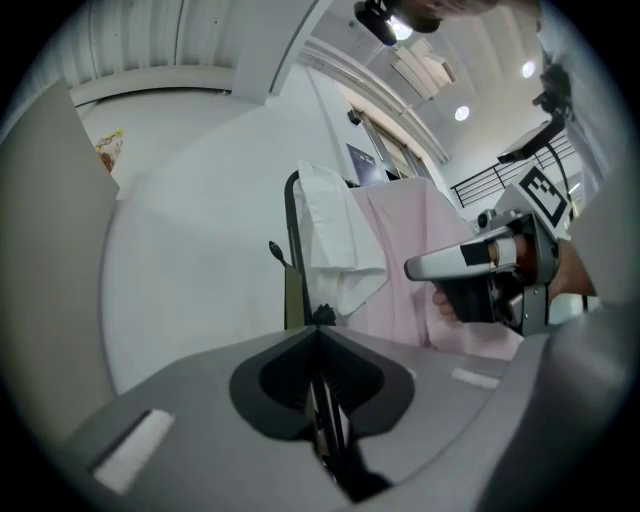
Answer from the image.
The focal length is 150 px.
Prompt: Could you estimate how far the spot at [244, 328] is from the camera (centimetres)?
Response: That's 37.9 cm.

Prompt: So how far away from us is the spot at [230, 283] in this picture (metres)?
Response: Around 0.396 m.

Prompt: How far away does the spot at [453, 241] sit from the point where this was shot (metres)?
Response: That's 0.195 m.

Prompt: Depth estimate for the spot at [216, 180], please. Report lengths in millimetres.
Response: It's roughly 449 mm from the lens.

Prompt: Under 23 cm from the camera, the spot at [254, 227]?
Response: No.

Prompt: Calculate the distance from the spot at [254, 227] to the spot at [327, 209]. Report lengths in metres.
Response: Best guess: 0.291 m.

